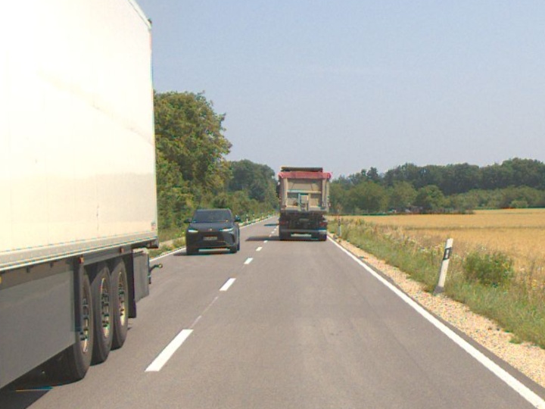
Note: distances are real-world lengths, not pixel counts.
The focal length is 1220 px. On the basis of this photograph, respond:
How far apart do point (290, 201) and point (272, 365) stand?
49.3 meters

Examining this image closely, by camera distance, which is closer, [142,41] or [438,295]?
[142,41]

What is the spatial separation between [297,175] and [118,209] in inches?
1935

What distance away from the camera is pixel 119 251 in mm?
13191

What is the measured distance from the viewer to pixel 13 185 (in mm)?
7995

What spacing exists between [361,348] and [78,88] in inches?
193

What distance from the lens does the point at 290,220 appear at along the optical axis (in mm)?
62169

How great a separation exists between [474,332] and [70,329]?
7235 millimetres

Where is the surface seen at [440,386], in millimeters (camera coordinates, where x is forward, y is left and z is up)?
(10826, -1501, -1547)

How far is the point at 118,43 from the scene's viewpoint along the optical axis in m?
13.5

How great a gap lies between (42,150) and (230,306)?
10.9m

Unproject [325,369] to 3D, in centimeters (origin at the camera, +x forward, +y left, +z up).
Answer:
(1191, -52, -154)

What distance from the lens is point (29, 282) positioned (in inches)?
352

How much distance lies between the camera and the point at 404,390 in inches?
417

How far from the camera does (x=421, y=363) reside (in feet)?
40.7

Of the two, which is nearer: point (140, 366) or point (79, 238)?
point (79, 238)

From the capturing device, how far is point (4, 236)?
7.74m

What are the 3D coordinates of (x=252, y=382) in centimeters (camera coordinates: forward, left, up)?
(1096, 17, -152)

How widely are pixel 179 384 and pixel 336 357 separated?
2.64 metres

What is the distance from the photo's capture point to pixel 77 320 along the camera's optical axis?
10.6m

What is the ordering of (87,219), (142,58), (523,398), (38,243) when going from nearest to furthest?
(38,243) → (523,398) → (87,219) → (142,58)

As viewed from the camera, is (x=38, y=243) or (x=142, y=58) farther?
(x=142, y=58)

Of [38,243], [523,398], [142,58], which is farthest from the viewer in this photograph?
[142,58]
